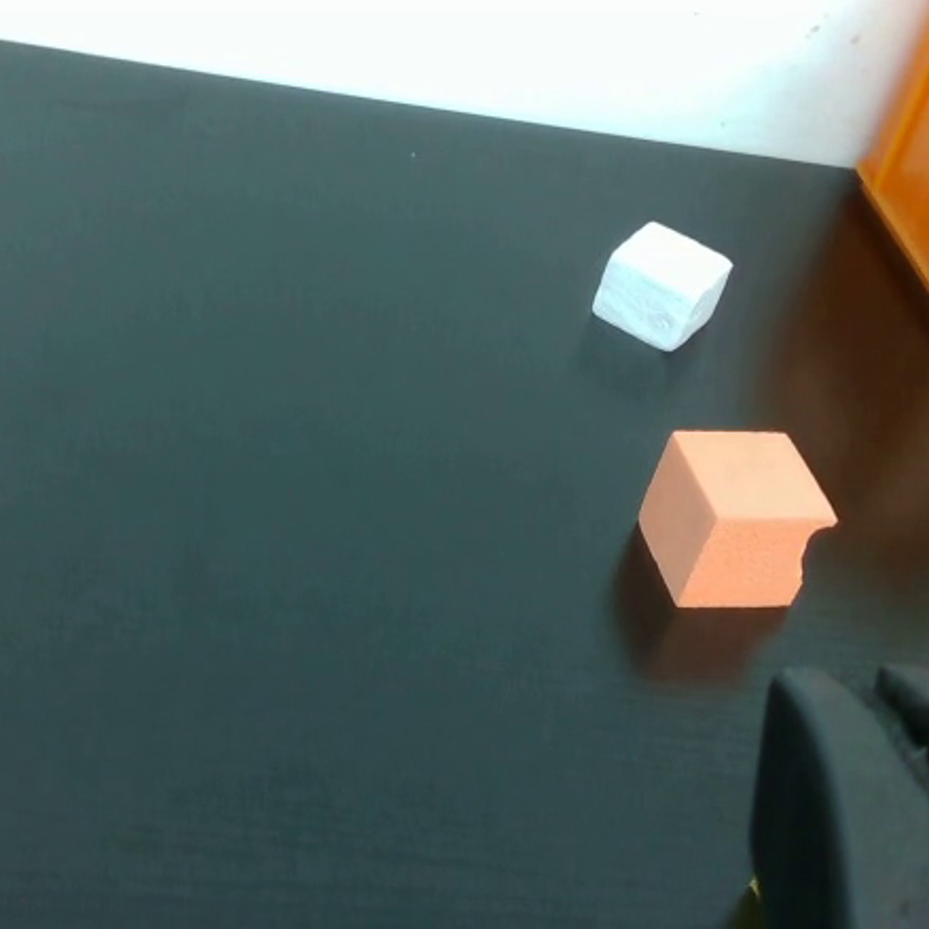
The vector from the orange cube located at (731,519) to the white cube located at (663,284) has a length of 14 cm.
